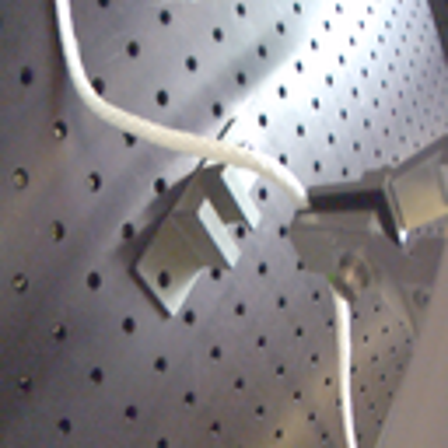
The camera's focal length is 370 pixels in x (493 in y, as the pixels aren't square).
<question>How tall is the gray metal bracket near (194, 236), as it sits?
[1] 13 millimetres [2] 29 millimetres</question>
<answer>[2] 29 millimetres</answer>
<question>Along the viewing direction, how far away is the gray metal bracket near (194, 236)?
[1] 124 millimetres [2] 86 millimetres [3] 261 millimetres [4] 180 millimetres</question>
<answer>[4] 180 millimetres</answer>
